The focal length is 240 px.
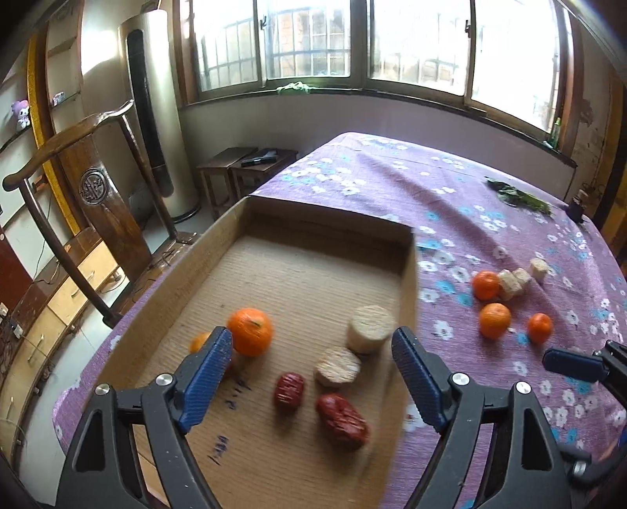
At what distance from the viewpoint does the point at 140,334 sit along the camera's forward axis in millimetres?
160

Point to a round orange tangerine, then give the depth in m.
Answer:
(249,331), 0.162 m

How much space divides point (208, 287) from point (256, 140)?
4.918 feet

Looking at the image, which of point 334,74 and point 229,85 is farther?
point 229,85

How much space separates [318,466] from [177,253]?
28.59 inches

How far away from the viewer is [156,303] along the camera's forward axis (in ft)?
0.58

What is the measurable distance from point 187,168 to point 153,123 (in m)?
0.49

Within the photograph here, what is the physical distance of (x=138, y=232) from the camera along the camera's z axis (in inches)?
23.05

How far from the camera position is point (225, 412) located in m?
0.14

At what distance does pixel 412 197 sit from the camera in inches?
14.59

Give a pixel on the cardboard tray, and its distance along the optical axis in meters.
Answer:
[407,289], 0.209 meters

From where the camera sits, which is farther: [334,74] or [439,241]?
[334,74]

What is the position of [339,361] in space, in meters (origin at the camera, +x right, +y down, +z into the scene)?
(0.019, 0.070, 0.162)

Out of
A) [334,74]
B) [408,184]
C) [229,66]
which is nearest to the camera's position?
[408,184]

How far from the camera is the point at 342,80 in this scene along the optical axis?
1117 mm

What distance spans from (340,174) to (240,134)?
1354 mm

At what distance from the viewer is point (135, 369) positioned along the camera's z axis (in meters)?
0.15

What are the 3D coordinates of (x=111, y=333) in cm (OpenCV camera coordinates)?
(-22.0, 7.5, 18.6)

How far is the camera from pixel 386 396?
6.10 inches

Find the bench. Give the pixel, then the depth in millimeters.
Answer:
(392, 188), 394 millimeters
